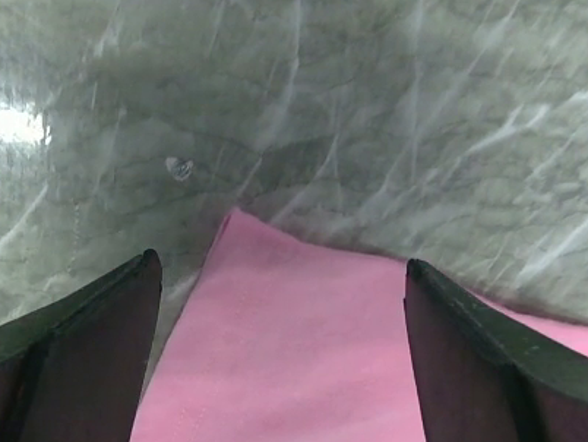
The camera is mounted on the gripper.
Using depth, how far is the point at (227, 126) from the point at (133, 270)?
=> ~1.7 inches
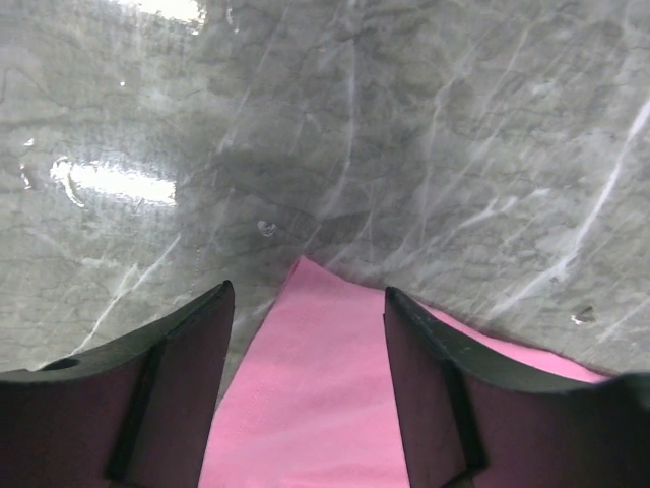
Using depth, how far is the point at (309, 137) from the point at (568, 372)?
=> ~8.2 inches
